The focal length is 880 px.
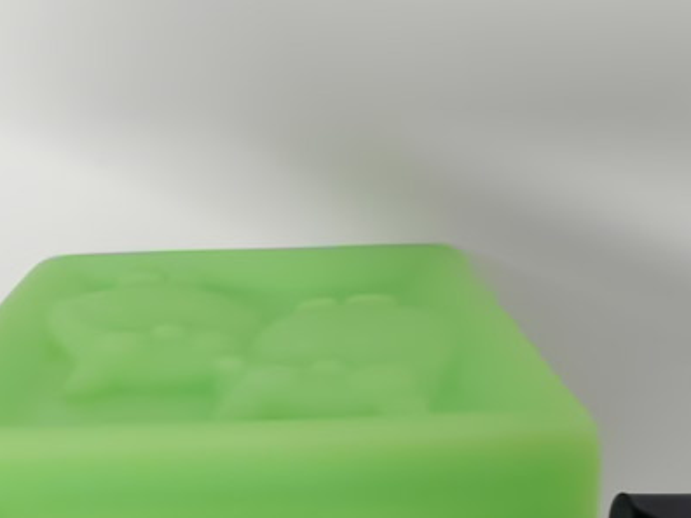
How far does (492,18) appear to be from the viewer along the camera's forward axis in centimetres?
10.4

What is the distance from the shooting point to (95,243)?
0.107 meters

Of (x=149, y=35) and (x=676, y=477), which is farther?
(x=676, y=477)

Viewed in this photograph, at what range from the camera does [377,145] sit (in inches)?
4.21

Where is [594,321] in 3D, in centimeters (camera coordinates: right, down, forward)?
(3.1, 0.8, 11.5)

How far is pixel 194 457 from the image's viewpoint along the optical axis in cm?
6.6

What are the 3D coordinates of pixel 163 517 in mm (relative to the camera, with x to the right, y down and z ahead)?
(-14, 20, 66)

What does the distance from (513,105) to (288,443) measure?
0.057m

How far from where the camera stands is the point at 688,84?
0.108 m

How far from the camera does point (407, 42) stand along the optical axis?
0.104 m

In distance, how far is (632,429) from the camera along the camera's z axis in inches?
4.71

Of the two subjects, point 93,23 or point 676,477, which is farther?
point 676,477

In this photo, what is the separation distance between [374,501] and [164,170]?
5.3 cm

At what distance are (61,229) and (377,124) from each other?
0.040m

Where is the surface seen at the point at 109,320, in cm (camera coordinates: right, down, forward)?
(-2.3, 0.6, 8.5)

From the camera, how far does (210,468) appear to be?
66mm

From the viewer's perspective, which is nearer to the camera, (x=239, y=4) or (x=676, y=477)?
(x=239, y=4)

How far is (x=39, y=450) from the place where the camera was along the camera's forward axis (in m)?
0.064

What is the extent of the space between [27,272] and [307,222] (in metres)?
0.035

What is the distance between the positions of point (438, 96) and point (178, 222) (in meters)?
0.035
